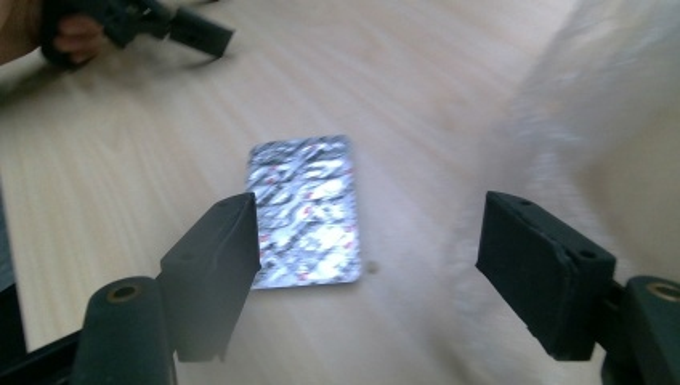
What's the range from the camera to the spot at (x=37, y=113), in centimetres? Approximately 25.9 centimetres
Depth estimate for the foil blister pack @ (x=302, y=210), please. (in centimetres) Approximately 18.2 centimetres
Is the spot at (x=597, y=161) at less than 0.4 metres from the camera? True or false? True
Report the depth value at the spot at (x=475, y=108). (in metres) Approximately 0.212 metres
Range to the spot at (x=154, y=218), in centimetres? Approximately 19.7 centimetres
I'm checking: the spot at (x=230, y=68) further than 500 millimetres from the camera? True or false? False
